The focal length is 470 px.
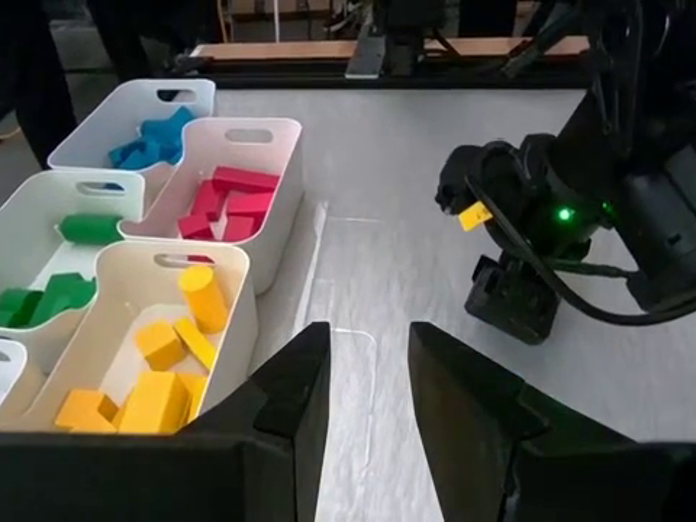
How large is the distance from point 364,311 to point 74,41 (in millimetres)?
3739

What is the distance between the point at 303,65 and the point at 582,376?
2.037ft

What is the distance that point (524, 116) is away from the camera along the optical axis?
64.3 centimetres

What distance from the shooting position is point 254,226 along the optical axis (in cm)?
48.9

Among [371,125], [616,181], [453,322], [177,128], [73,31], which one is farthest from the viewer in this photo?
[73,31]

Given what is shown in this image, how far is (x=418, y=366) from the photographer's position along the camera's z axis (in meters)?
0.097

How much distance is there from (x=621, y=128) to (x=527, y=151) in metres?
0.080

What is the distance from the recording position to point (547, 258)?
338 mm

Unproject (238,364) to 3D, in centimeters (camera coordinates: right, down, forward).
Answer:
(-8.8, 8.3, 36.8)

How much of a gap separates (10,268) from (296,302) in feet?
0.955

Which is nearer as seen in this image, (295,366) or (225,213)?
(295,366)

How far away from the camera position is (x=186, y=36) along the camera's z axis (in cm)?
224.6

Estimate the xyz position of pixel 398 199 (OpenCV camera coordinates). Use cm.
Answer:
(5.6, -7.0, 54.0)

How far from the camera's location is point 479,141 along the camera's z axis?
0.610 metres

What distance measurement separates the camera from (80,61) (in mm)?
2946

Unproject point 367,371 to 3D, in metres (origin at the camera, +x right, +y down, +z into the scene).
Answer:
(0.016, 0.093, 0.393)

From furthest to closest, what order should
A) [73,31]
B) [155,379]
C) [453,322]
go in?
[73,31] → [453,322] → [155,379]

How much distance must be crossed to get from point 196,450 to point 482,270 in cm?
32.1

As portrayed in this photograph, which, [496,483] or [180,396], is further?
[180,396]

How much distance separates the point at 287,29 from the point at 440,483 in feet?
10.650

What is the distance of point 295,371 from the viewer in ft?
0.259

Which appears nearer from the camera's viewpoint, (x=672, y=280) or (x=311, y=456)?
(x=311, y=456)

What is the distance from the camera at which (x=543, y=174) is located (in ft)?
1.031
